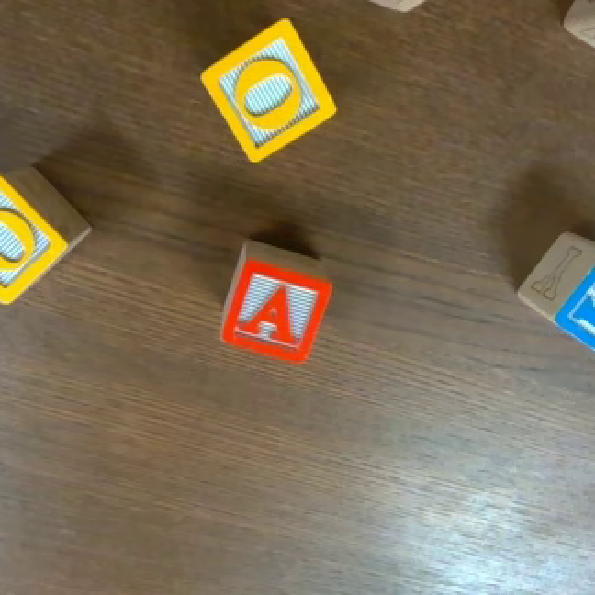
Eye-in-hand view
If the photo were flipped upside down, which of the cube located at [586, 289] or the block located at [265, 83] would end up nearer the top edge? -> the cube
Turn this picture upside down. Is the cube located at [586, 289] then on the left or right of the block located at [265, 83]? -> left
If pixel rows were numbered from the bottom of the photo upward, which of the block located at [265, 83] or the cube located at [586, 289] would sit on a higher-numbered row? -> the block
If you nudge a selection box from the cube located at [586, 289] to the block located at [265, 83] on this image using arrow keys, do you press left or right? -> left
